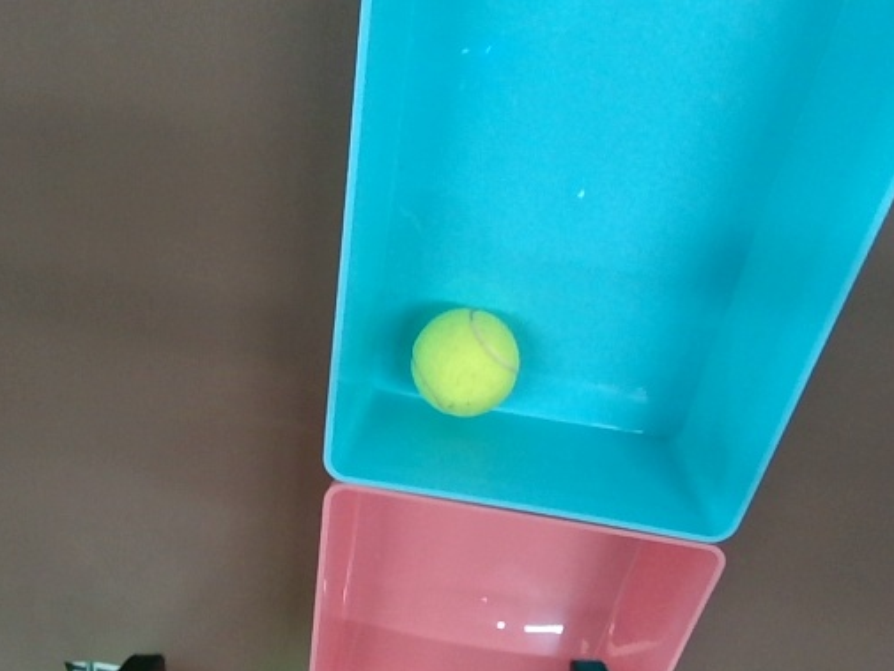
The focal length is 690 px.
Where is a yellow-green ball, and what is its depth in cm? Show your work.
Location: (466, 360)
Edges: (411, 362), (519, 362)
Apparent span = 519 - 411 = 108 px
Physical span: about 6.4 cm
Depth = focal length * physical span / apparent span = 690 * 6.4 / 108 = 40.9 cm
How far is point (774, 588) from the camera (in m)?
0.532
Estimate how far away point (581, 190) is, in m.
0.399
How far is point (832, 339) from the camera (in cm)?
42.7
